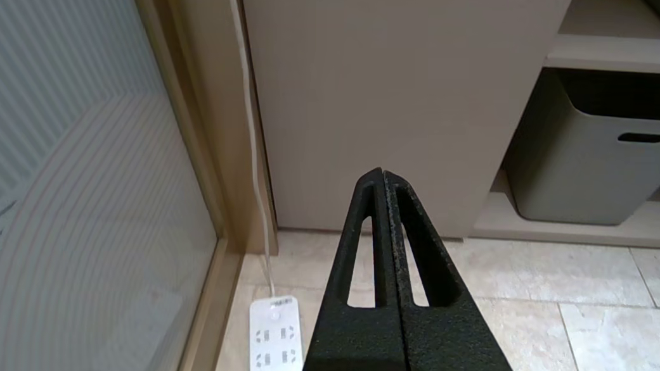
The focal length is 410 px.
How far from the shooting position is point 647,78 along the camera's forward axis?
2.660 ft

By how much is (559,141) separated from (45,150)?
74.0cm

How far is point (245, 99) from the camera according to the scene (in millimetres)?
574

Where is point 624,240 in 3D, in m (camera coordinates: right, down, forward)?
(0.639, 0.119, 0.859)

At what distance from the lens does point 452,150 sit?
69.0 centimetres

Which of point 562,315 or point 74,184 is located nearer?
point 74,184

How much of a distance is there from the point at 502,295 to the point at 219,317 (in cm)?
53.7

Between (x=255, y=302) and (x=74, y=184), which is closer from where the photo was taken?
(x=74, y=184)

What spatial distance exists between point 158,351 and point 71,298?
0.211 meters

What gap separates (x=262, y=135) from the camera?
705mm

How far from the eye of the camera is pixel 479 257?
0.847 m

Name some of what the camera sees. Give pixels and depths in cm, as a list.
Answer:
- power strip (273, 343): 69.6 cm

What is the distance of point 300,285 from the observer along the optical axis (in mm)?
805

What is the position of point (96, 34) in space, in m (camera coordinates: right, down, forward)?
(-0.218, -0.141, 0.397)

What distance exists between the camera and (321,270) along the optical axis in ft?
2.730

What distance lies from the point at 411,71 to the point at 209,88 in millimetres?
285

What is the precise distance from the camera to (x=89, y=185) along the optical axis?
1.270 feet

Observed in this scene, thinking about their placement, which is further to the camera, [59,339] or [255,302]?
[255,302]
